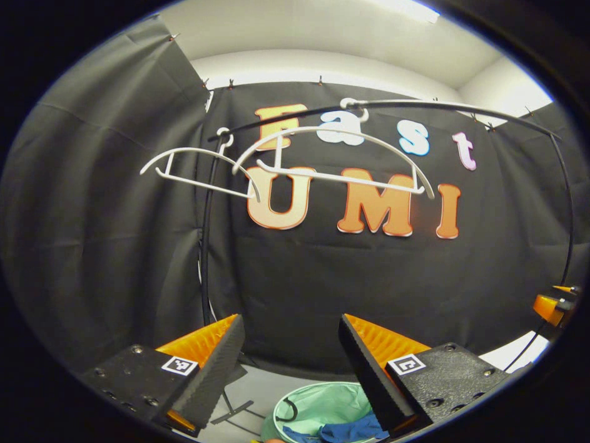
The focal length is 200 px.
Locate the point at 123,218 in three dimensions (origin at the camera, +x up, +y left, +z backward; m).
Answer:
(0.012, 0.557, -0.473)

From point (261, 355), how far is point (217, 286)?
0.530 m

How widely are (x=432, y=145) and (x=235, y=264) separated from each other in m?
1.231

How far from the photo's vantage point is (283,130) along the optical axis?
2.992 ft

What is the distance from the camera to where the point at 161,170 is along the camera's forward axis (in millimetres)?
660

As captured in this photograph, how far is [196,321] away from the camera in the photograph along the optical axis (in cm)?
76.7

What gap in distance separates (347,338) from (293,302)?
81.9cm

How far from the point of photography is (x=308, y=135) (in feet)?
2.909

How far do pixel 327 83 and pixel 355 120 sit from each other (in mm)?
408

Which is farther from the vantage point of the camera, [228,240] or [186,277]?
[228,240]

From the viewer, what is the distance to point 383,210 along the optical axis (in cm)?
79.8

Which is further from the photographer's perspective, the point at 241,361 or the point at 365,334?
the point at 241,361

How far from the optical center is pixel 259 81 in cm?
102.6

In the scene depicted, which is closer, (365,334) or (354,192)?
(365,334)

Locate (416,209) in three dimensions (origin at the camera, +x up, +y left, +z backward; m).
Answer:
(0.063, -0.548, -0.785)

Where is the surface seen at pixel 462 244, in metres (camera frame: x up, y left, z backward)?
(-0.123, -0.837, -0.731)

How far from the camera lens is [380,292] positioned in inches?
31.03

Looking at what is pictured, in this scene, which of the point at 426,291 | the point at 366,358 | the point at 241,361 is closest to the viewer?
the point at 366,358

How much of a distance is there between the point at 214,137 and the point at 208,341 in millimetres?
545

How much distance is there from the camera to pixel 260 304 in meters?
0.892

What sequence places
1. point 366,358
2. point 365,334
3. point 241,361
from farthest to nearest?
point 241,361 → point 365,334 → point 366,358

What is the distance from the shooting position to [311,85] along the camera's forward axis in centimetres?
96.4

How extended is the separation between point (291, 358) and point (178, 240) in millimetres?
911
